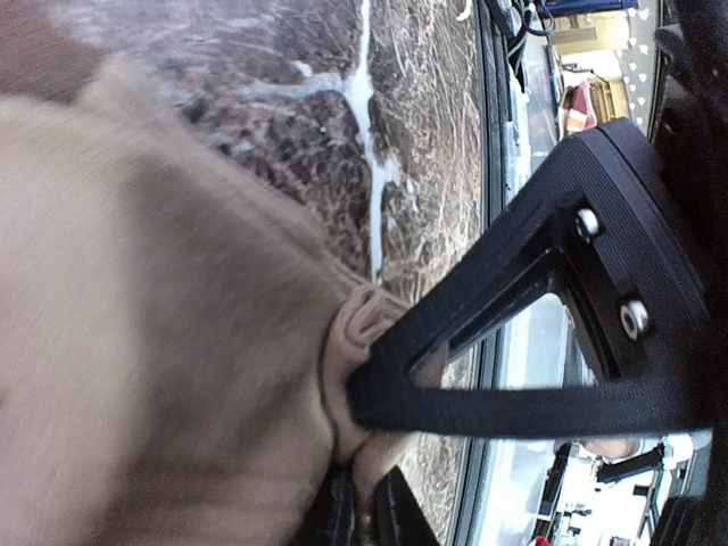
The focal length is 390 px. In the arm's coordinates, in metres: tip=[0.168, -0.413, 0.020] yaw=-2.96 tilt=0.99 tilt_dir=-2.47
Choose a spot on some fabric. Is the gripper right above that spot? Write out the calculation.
Fabric: at (185, 332)
Spot straight below the gripper: (348, 473)
Error right in the picture: about -0.041 m
Error up in the picture: about 0.043 m
Picture right, in the arm's axes = (cos(yaw), sin(yaw)) = (cos(-2.96), sin(-2.96)) = (-0.984, -0.181)
Picture up, in the arm's axes = (-sin(yaw), cos(yaw)) = (0.181, -0.984)
Move = error right * picture right + error up * picture up = -0.041 * (-0.984, -0.181) + 0.043 * (0.181, -0.984) = (0.048, -0.035) m
Goal = tip + move = (0.168, -0.413) + (0.048, -0.035) = (0.216, -0.448) m
Length of the move = sqrt(0.048^2 + (-0.035)^2) = 0.059 m
Lined up (within 0.02 m)? 0.059 >= 0.02, so no
